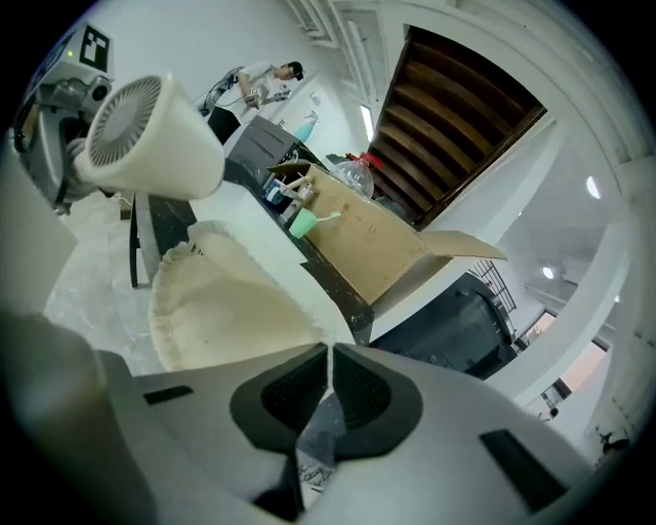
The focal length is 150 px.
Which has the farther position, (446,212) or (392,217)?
(446,212)

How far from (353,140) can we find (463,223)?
3650 millimetres

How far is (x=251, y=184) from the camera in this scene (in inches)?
23.98

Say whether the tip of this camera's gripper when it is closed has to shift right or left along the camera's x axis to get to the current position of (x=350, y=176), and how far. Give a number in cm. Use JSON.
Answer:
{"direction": "right", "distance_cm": 9.4}

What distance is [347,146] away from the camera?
3218 mm

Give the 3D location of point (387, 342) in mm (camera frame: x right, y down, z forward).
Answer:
(366, 496, 904)

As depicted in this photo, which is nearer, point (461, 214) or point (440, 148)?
point (461, 214)

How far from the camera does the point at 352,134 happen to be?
9.735 feet

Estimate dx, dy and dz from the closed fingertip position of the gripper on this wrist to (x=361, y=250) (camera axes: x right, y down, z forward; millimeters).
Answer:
(112, -106, 422)

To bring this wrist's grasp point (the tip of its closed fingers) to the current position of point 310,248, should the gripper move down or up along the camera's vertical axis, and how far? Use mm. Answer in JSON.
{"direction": "up", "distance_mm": 117}

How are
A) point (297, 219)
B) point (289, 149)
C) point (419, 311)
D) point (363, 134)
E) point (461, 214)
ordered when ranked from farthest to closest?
1. point (363, 134)
2. point (461, 214)
3. point (419, 311)
4. point (289, 149)
5. point (297, 219)

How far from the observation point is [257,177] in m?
0.81

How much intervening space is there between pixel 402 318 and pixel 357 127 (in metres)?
4.06

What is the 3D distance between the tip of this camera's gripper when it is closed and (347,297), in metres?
0.40

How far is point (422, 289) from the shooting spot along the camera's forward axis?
0.68 metres

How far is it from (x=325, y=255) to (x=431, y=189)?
1962 mm

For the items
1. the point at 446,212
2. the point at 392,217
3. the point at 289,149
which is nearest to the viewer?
the point at 392,217

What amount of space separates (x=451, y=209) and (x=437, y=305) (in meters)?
1.48

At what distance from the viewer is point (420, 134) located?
4.175ft

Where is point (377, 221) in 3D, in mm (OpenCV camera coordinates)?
(150, -142, 476)

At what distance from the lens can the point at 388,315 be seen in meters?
0.76

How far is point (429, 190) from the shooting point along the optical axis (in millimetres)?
1697

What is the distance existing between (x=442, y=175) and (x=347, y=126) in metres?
2.54

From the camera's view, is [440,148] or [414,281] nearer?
[414,281]

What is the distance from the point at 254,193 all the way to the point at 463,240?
891 mm

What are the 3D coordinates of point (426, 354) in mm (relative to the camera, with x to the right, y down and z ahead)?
(558, 514, 744)

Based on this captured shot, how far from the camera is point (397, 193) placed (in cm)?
224.0
